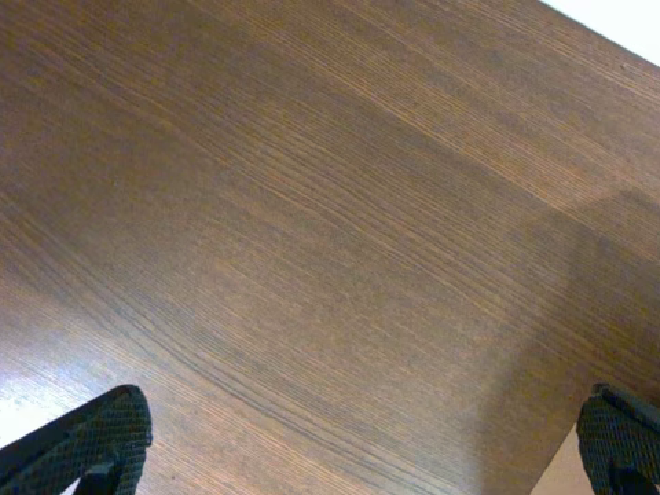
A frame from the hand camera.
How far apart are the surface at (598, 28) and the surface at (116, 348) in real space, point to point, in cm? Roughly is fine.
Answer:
roughly 49 centimeters
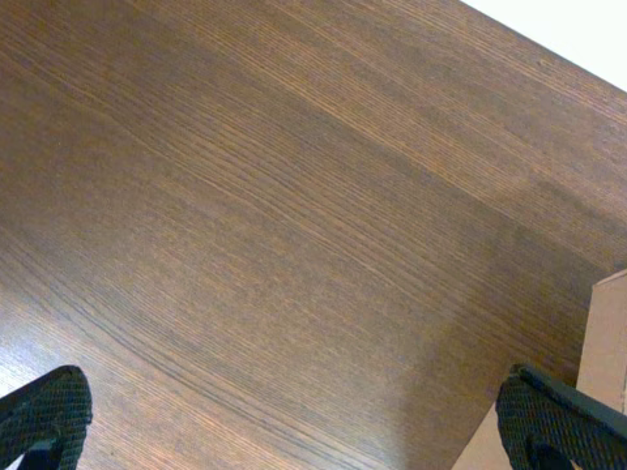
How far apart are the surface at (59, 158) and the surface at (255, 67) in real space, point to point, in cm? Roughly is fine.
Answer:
roughly 19 centimeters
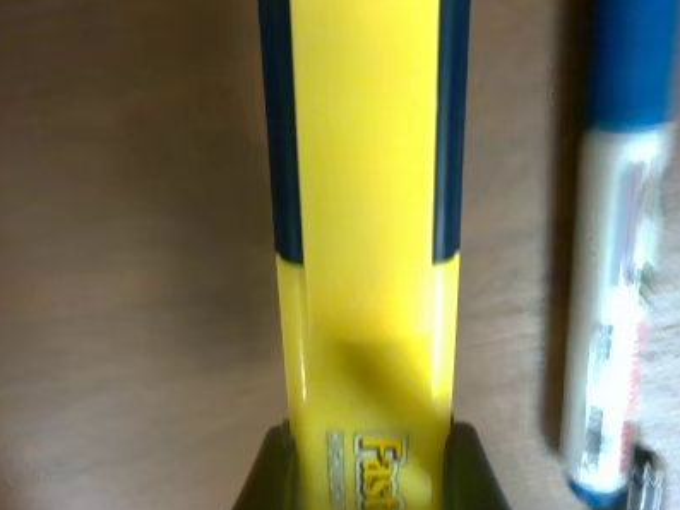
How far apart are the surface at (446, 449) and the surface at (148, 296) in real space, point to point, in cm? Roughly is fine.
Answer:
roughly 9 centimeters
